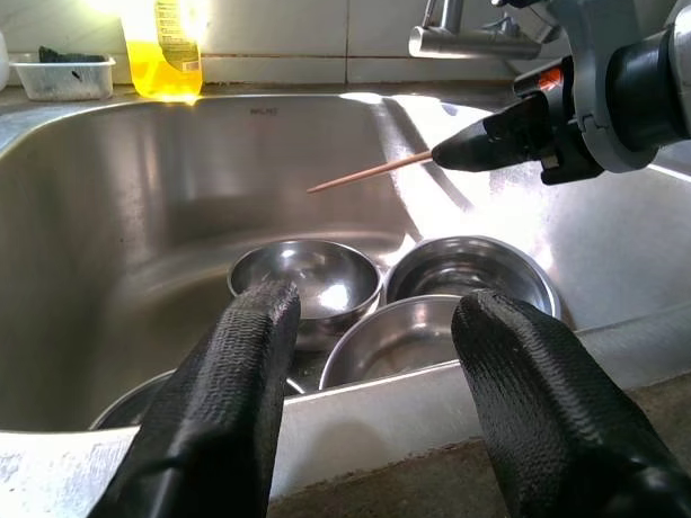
the spot at pixel [130, 277] depth:
46.4cm
the spot at pixel [250, 151] camera depth:
54.2cm
distant one of the spot at pixel [613, 56], the spot at pixel [265, 355]:
The spot at pixel [613, 56]
the spot at pixel [278, 41] observed depth:
55.9cm
line length the spot at pixel [613, 56] to the spot at pixel [265, 355]:
19.9cm
